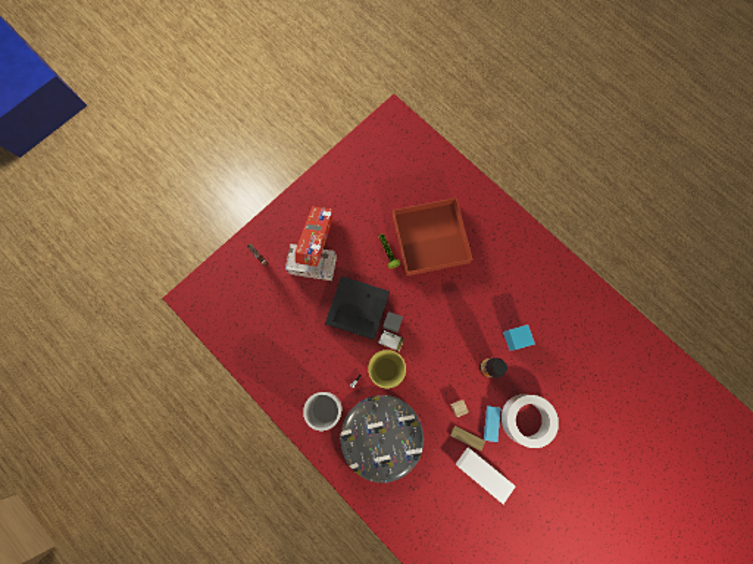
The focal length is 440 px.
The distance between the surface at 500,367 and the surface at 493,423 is 14.9 cm.
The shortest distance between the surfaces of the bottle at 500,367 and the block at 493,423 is 6.5 cm.
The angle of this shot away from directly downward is 12 degrees.
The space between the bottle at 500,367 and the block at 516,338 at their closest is 4.4 cm.
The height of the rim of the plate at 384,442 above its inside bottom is 1.3 cm.
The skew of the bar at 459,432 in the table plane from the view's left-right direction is 26 degrees.
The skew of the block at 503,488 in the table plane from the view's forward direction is 52 degrees.
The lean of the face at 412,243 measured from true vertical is 90 degrees.
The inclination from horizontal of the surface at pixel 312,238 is 29 degrees.
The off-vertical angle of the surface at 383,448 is 90 degrees.
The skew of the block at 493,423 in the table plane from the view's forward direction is 8 degrees.
